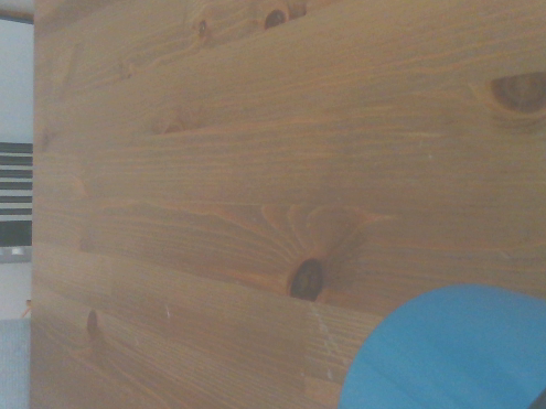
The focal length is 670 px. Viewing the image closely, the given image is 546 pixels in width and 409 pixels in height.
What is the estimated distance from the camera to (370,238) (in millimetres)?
291

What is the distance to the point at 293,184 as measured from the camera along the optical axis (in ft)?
1.106

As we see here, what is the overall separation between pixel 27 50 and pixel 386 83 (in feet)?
6.445

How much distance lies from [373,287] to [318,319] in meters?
0.042

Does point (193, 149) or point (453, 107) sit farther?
point (193, 149)

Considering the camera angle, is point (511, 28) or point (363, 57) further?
point (363, 57)

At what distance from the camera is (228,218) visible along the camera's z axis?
0.387 metres

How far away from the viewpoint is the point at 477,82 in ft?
0.807

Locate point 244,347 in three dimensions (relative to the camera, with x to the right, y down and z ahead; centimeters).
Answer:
(-1.6, 8.0, 37.3)

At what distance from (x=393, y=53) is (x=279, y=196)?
10.0 centimetres

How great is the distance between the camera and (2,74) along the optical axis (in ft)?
6.550

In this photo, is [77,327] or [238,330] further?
[77,327]

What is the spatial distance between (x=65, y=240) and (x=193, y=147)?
0.830 ft

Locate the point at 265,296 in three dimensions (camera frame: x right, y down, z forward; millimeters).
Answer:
(-4, 49, 356)

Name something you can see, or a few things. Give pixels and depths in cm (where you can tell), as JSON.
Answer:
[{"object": "blue mug", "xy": [453, 378]}, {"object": "wooden table", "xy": [254, 101], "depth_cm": 36.8}]

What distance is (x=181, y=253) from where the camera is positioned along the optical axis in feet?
1.424

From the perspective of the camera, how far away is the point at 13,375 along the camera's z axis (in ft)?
2.362

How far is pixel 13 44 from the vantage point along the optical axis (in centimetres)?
201.6
